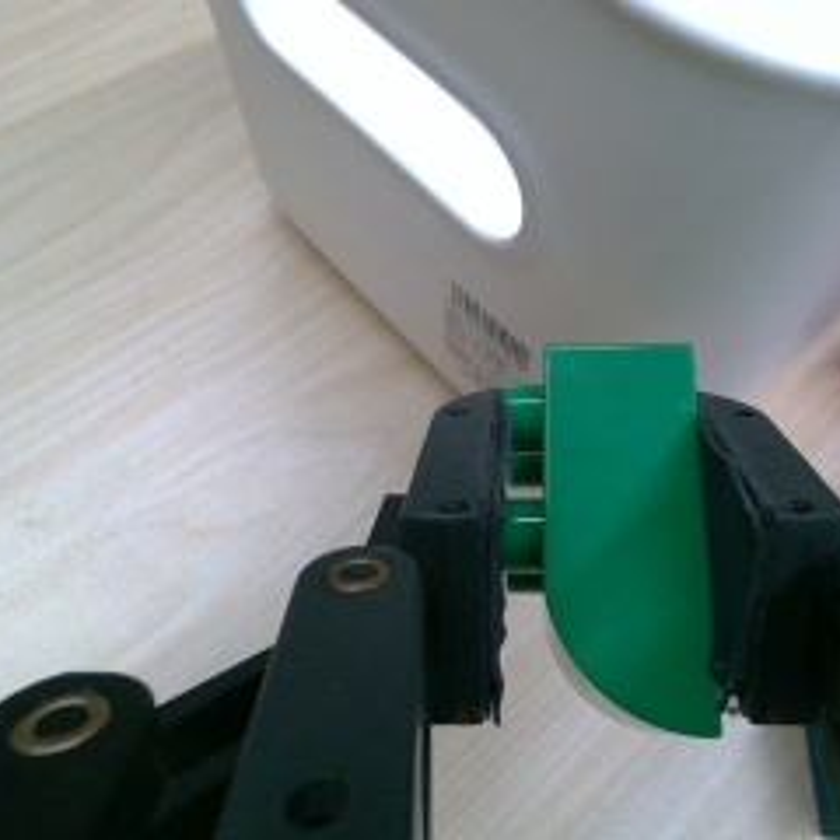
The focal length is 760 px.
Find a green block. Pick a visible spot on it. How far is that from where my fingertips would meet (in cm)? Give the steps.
Where the fingertips would meet: pixel (596, 470), depth ≈ 11.4 cm
Green block: pixel (628, 586), depth ≈ 9.0 cm
Ahead = object depth − fingertip depth = 9.0 − 11.4 = -2.4 cm
Right of the fingertips ≈ 0.2 cm
Down from the fingertips ≈ 1.2 cm
Distance = √(ahead² + right² + down²) = √((-2.4)² + 0.2² + 1.2²) = 2.7 cm
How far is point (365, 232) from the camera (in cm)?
18.9
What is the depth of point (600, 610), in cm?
8.9
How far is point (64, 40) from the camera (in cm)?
27.3
